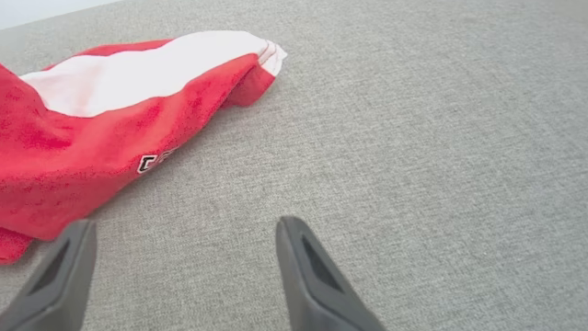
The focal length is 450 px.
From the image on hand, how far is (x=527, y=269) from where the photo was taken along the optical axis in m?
0.179

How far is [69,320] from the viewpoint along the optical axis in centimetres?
7.8

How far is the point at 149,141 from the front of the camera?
203mm

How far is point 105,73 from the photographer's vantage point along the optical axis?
0.234 meters

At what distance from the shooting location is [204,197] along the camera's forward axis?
0.658 feet

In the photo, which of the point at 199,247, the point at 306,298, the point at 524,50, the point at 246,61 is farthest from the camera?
the point at 524,50

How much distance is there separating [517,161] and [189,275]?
0.493ft

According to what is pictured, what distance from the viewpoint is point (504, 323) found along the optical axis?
0.165m

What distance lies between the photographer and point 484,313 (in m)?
0.167

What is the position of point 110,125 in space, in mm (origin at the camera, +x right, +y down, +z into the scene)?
(-82, -19, 196)

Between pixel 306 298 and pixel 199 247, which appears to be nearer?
pixel 306 298

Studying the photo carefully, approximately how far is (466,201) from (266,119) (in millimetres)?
100

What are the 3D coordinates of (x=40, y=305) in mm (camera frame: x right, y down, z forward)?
(-46, 25, 73)

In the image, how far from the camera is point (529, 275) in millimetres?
177

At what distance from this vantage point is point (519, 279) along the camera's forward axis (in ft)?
0.578

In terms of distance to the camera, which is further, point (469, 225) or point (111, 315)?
point (469, 225)

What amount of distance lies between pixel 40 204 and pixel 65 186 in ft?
0.043

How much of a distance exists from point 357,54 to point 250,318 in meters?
0.181

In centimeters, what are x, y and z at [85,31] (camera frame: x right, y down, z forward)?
(-16.5, -10.8, 34.6)

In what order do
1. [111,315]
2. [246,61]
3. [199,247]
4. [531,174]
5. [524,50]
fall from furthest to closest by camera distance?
[524,50], [246,61], [531,174], [199,247], [111,315]

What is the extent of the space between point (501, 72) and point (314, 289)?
221 millimetres

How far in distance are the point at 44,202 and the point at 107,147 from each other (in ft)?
0.119
